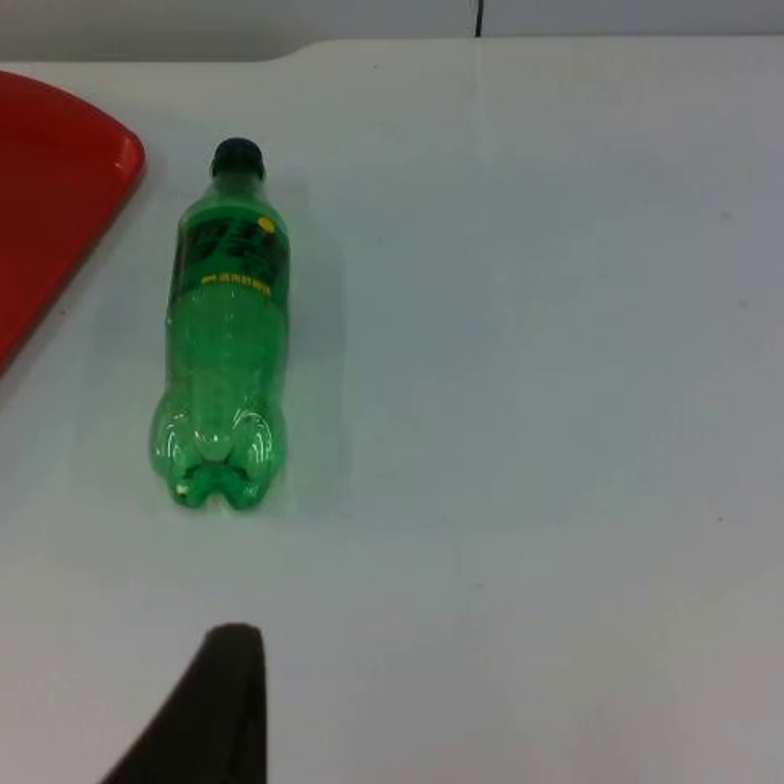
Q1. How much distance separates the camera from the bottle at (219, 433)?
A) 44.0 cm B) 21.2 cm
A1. A

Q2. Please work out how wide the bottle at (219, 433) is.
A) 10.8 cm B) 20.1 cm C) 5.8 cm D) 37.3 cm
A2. C

